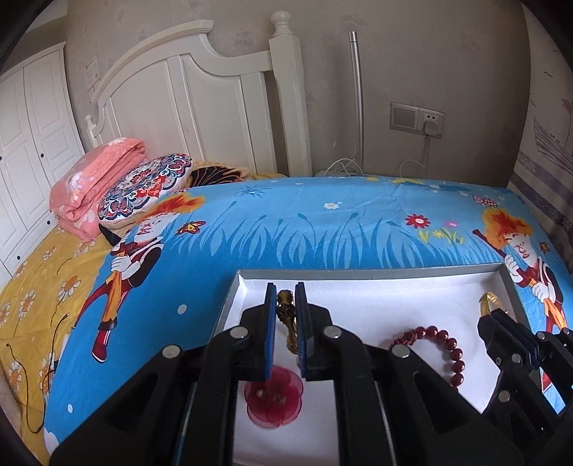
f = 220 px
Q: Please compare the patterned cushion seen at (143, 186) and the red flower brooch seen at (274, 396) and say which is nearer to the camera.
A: the red flower brooch
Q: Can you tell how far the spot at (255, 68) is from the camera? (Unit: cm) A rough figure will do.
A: 53 centimeters
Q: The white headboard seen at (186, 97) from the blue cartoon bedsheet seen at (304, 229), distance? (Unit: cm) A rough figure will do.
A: 75 centimeters
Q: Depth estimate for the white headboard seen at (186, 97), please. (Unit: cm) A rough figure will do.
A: 66 centimeters
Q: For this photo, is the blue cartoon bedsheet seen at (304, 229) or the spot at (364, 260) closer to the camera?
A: the spot at (364, 260)
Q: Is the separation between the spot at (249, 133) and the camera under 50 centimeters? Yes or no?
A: no
